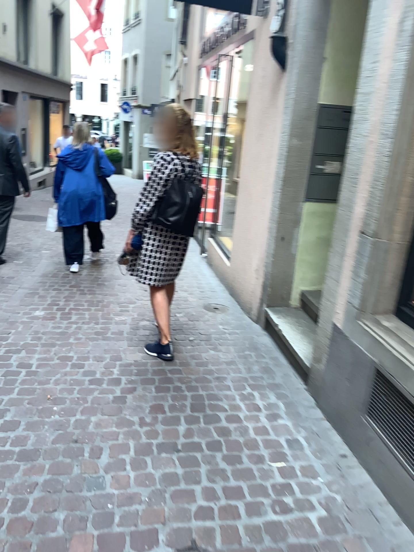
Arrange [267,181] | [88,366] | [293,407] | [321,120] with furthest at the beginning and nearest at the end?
[267,181] > [321,120] > [88,366] > [293,407]

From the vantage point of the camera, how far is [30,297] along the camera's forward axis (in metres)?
4.15

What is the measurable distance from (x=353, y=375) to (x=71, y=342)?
1.96m

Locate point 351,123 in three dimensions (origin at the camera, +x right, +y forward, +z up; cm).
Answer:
(74, 233, 74)

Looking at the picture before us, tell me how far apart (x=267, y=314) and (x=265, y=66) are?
2.08 meters

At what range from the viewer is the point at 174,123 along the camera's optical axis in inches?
114

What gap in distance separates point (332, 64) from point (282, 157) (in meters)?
0.68

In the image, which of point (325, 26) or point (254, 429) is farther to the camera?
point (325, 26)

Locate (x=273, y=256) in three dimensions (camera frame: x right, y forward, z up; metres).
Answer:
(0.52, 3.52, 0.10)

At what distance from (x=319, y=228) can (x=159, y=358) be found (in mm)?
1527

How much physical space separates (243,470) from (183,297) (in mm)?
2526

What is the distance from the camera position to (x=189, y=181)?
2.89m

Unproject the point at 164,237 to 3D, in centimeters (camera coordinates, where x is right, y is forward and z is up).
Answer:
(-27, 292, 21)

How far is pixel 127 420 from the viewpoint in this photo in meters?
2.35

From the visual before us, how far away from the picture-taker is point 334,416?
2398 mm

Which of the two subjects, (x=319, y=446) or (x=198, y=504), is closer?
(x=198, y=504)

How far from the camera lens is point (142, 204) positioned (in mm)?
2879

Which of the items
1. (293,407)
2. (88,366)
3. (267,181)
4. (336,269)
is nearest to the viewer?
(336,269)

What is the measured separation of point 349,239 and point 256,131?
2104 millimetres

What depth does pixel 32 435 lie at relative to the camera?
2.18 m

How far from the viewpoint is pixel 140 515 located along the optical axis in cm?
174

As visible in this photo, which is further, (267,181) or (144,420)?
(267,181)

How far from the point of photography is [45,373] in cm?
278
